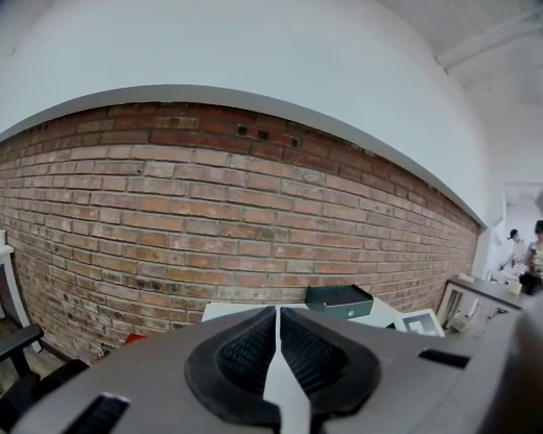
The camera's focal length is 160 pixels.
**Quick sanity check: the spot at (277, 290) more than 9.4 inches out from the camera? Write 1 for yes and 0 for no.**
1

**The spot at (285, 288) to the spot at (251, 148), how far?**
About 21.4 inches.

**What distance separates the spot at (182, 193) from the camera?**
About 19.6 inches from the camera.

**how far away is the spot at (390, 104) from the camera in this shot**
The depth is 19.8 inches.

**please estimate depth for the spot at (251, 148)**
Somewhere near 21.2 inches.

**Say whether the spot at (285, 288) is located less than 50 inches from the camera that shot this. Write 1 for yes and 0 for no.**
1

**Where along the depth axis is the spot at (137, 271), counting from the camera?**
About 18.3 inches.

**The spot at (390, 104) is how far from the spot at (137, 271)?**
roughly 47.6 inches

